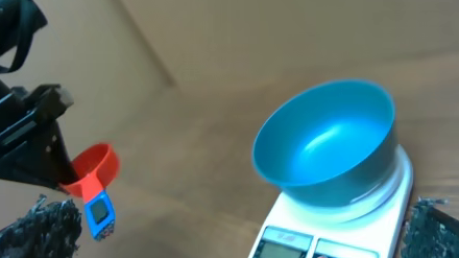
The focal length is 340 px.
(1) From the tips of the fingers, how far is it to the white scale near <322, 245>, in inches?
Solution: 11.7 inches
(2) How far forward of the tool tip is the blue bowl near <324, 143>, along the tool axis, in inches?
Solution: 12.1 inches
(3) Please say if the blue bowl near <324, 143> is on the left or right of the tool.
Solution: right
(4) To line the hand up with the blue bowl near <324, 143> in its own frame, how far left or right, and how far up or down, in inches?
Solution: right: 4.0 inches; down: 6.6 inches
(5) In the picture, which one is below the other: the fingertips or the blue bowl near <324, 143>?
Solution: the fingertips
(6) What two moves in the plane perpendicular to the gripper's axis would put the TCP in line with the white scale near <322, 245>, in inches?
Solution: right: 3.1 inches; down: 8.6 inches
